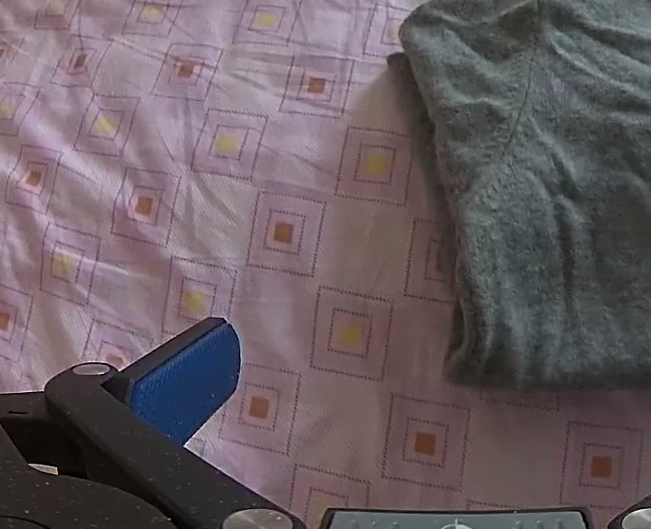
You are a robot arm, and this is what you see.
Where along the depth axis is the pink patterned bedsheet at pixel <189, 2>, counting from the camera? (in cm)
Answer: 38.4 centimeters
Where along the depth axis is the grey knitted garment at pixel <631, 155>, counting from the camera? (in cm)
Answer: 27.1 centimeters
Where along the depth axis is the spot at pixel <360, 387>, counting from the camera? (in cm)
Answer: 29.0 centimeters
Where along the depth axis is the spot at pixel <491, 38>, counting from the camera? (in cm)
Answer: 31.5 centimeters
